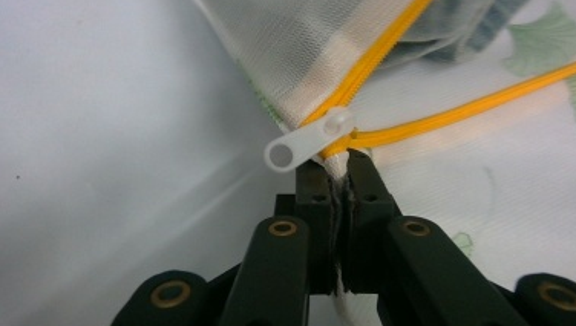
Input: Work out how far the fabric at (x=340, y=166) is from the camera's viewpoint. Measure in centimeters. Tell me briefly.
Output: The fabric at (x=340, y=166) sits about 9.4cm away.
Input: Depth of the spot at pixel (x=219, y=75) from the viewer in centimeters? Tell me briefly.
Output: The spot at pixel (x=219, y=75) sits about 13.9cm away.
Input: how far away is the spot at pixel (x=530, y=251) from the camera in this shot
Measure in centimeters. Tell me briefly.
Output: Around 12.5cm.
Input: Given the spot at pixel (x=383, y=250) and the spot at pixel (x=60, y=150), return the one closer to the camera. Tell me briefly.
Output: The spot at pixel (x=383, y=250) is closer to the camera.
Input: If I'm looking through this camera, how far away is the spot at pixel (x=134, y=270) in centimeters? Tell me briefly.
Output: I'd estimate 11.7cm.
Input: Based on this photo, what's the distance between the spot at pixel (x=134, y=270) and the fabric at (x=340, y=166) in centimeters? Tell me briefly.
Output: 8.1cm or so.
